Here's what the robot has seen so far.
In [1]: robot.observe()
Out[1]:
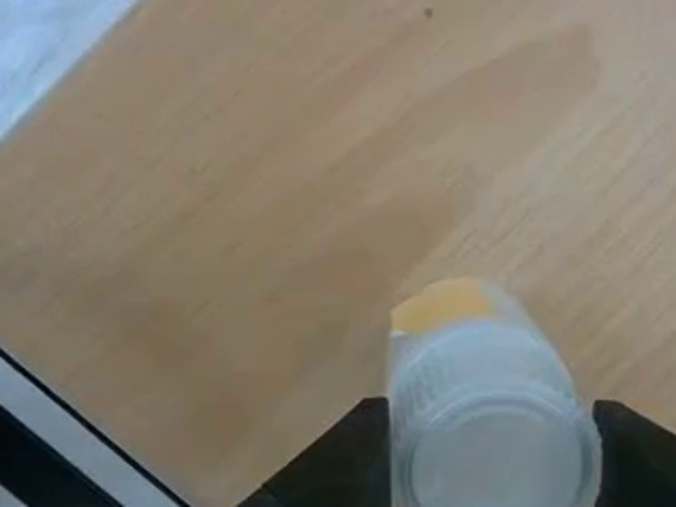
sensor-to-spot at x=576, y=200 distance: 0.16 m
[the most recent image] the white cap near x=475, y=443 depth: 0.10 m
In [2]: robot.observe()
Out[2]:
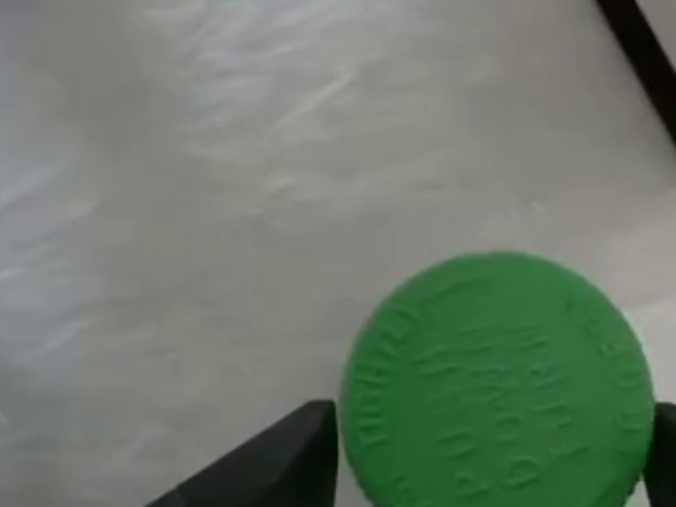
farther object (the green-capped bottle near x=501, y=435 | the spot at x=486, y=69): the spot at x=486, y=69
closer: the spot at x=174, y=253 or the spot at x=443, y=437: the spot at x=443, y=437
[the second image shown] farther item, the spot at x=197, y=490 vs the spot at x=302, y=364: the spot at x=302, y=364
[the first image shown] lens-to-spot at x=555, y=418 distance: 0.09 m
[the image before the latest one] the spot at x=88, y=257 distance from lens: 0.16 m
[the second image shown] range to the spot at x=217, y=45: 0.21 m
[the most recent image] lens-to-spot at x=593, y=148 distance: 0.20 m
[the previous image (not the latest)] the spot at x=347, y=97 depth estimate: 0.16 m
